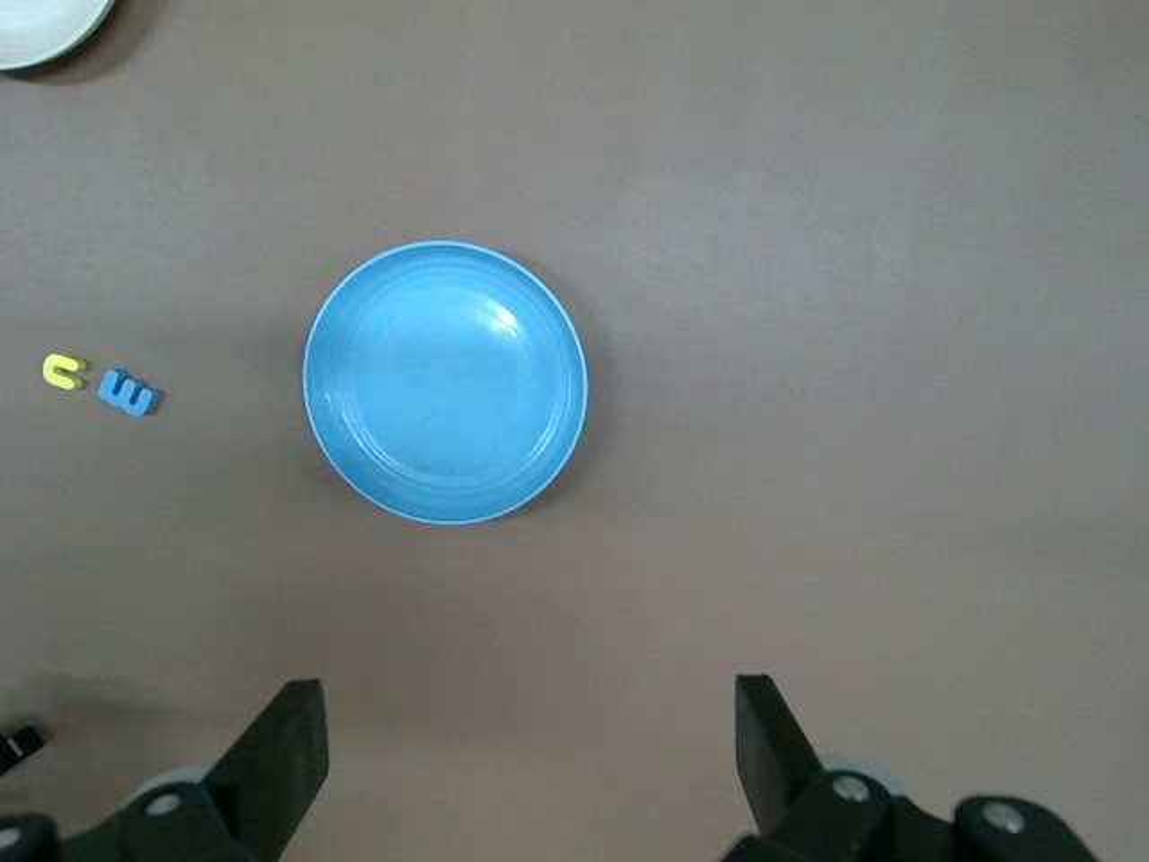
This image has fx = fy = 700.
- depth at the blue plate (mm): 497
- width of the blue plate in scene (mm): 196
